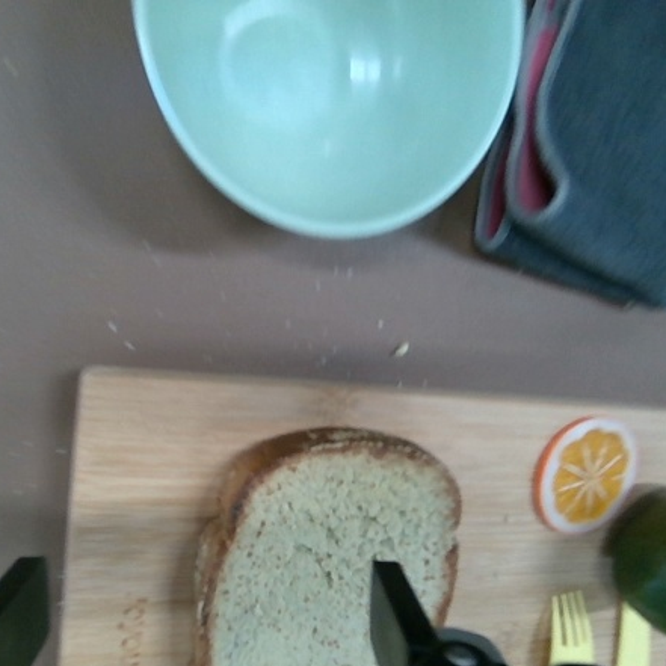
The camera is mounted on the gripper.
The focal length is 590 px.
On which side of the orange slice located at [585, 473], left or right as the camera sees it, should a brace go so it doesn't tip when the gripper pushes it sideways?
right

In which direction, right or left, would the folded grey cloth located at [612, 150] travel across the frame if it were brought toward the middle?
left

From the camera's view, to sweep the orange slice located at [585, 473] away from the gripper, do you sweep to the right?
yes

